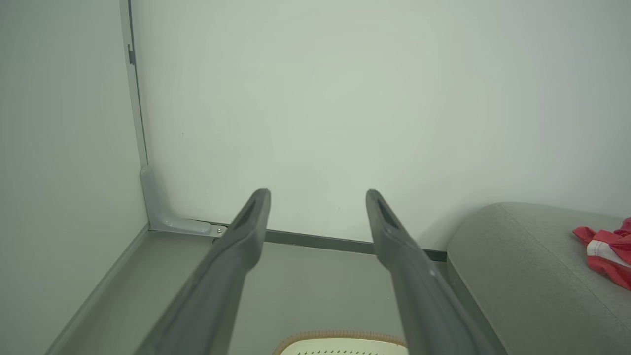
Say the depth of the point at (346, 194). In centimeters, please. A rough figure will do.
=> The point at (346, 194) sits about 73 cm away.
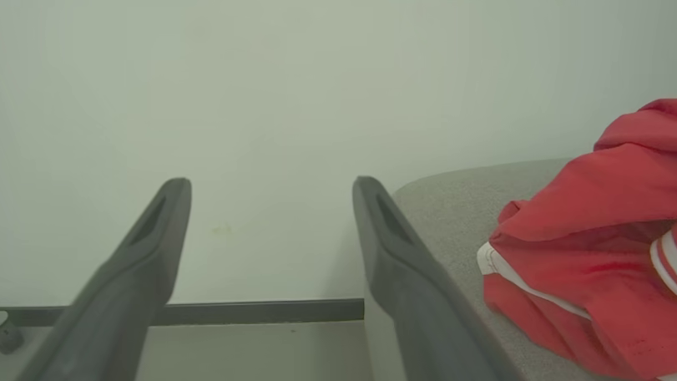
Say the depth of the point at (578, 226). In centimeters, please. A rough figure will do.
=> The point at (578, 226) sits about 26 cm away.
